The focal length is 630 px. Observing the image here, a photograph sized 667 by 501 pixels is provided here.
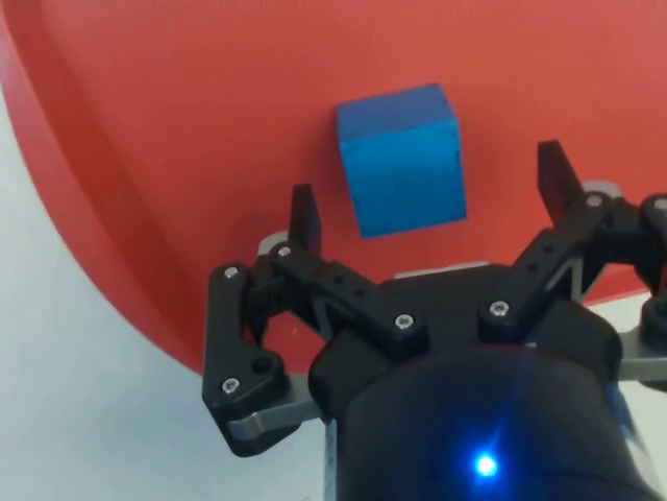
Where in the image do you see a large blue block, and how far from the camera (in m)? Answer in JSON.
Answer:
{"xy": [401, 160], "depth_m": 0.262}

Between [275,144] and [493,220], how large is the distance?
0.124 meters

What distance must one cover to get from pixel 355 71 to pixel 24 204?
0.609 ft

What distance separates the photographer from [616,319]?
38.7cm

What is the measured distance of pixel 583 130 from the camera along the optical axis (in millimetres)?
316

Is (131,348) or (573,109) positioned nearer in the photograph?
(573,109)

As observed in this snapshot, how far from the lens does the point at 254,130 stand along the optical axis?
31.1 cm

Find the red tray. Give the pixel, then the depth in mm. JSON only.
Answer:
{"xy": [157, 125], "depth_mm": 309}

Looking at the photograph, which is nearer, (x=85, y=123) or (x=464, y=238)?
(x=85, y=123)

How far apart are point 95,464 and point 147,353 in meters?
0.118

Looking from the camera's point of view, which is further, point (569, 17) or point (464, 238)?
point (464, 238)

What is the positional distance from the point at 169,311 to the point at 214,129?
0.342ft

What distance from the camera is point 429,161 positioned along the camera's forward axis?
26.2 cm

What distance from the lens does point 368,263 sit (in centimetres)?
35.7

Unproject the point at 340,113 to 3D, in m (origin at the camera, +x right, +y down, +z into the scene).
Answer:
(0.002, -0.068, 0.292)

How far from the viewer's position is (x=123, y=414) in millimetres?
426

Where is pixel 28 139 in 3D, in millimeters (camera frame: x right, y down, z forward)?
(-137, -54, 285)

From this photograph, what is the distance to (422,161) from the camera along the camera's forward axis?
26.2cm

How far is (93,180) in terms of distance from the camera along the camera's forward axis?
0.997 ft
